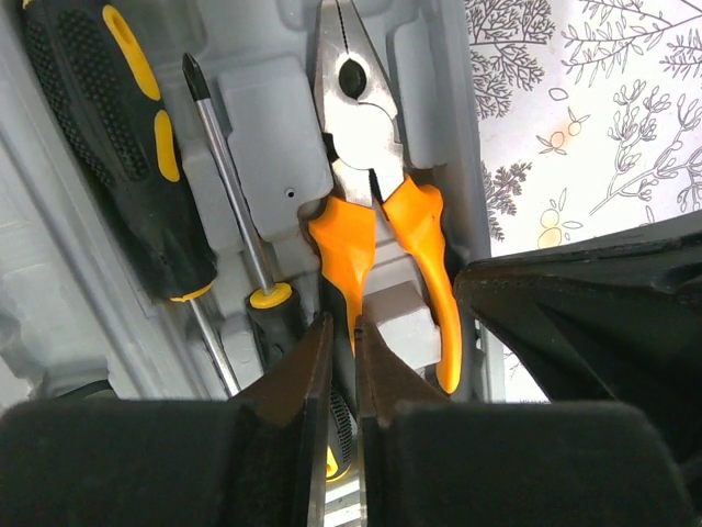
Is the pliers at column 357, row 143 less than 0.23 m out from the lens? yes
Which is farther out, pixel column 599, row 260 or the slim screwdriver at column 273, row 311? It's the slim screwdriver at column 273, row 311.
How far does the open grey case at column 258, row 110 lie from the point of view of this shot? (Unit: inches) It's 4.8 in away.
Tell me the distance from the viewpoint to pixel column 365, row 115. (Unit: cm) That's 12.9 cm.
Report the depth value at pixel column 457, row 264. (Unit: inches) I'd say 6.2 in.
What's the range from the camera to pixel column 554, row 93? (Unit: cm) I'd say 16.6 cm.
